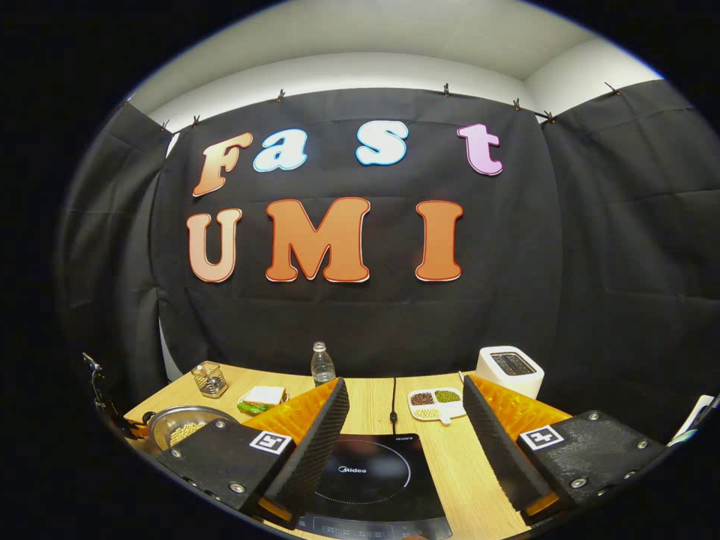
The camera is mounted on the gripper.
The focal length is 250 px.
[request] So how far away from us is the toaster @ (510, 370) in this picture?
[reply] Roughly 41.8 cm
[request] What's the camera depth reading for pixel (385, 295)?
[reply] Roughly 80.7 cm
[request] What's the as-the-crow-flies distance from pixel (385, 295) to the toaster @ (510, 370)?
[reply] Roughly 48.9 cm
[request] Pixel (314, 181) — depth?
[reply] Roughly 78.7 cm
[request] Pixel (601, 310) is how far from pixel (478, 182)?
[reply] Roughly 76.1 cm
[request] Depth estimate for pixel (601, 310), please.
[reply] Roughly 53.9 cm
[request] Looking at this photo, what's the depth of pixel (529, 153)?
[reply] Roughly 72.6 cm
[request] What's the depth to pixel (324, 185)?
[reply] Roughly 78.6 cm
